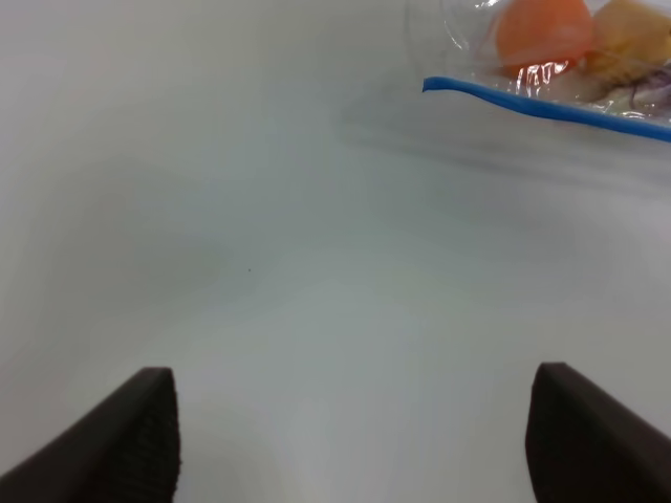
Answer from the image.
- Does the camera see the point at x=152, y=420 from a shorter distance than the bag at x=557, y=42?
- Yes.
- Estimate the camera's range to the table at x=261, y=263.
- 47.4 cm.
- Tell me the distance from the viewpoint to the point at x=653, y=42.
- 51.3 cm.
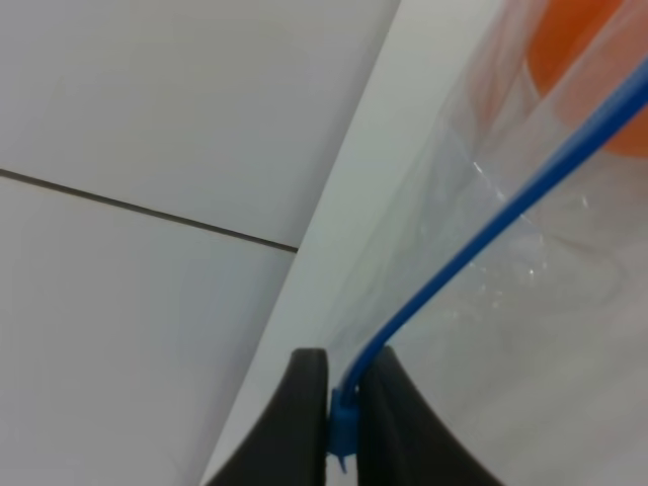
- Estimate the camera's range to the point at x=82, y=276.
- 41.1 cm.
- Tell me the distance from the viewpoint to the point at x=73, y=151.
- 38.8 cm.
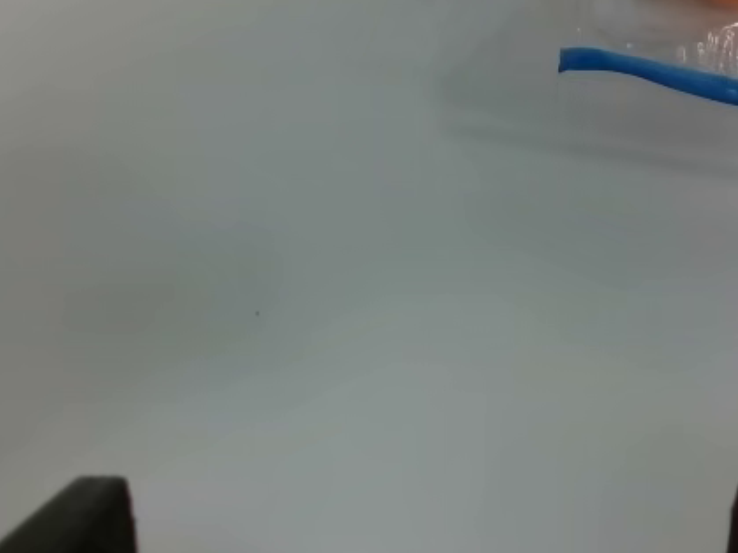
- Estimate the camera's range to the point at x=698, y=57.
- 53.7 cm.
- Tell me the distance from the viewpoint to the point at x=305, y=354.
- 46.3 cm.
